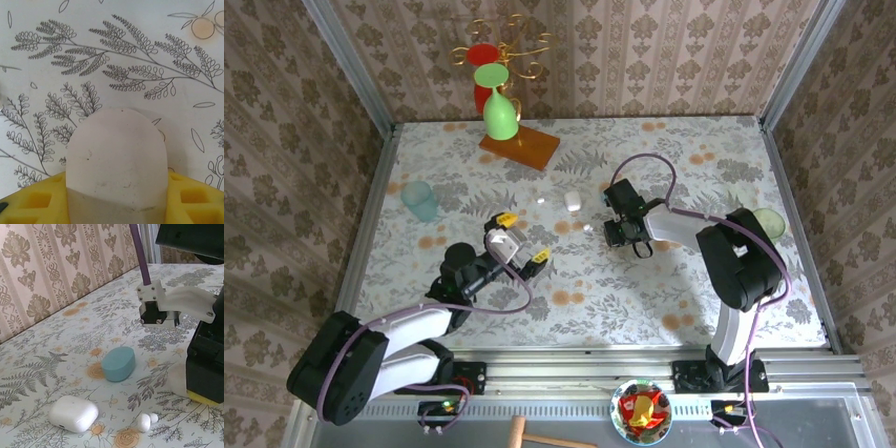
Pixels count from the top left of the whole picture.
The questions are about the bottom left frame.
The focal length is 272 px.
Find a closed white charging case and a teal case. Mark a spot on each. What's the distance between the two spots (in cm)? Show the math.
Closed white charging case: at (74, 412), depth ≈ 31.6 cm
Teal case: at (119, 362), depth ≈ 37.4 cm
Offset across the image ≈ 8.3 cm
Depth offset = 37.4 - 31.6 = 5.8 cm
Straight-line distance = √(offset across the image² + depth offset²) = √(8.3² + 5.8²) = 10.1 cm
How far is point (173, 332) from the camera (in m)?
0.454
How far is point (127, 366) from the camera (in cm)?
37.2
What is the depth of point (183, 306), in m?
0.259
